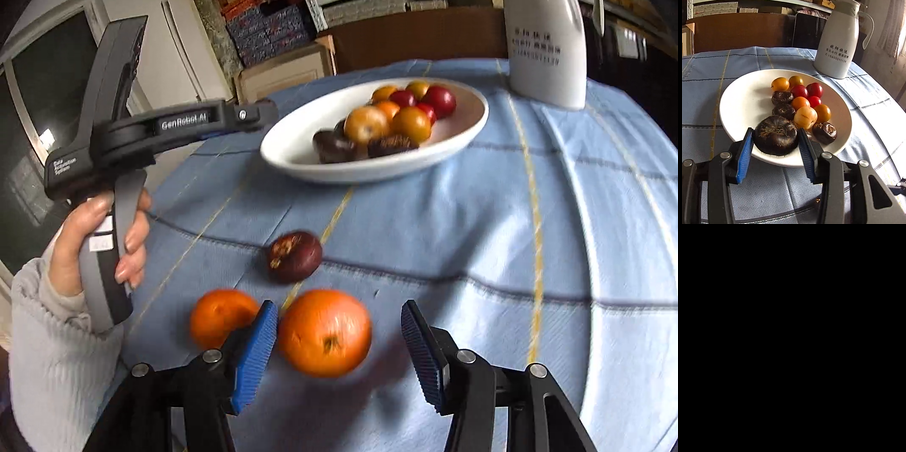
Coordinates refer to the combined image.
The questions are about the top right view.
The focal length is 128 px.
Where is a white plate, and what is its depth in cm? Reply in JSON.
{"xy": [744, 104], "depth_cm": 25.1}
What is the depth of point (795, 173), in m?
0.166
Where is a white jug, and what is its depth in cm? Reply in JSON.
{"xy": [837, 44], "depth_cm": 35.3}
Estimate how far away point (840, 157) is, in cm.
18.8
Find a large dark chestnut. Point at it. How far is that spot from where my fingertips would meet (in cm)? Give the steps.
Where the fingertips would meet: at (775, 133), depth ≈ 13.1 cm
Large dark chestnut: at (776, 135), depth ≈ 10.4 cm
Forward = object depth - fingertip depth = 10.4 - 13.1 = -2.7 cm
Right of the fingertips ≈ 0.1 cm
Down from the fingertips ≈ -0.5 cm
Straight-line distance = sqrt(forward^2 + right^2 + down^2) = sqrt((-2.7)^2 + 0.1^2 + (-0.5)^2) = 2.7 cm
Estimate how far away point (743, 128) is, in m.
0.202
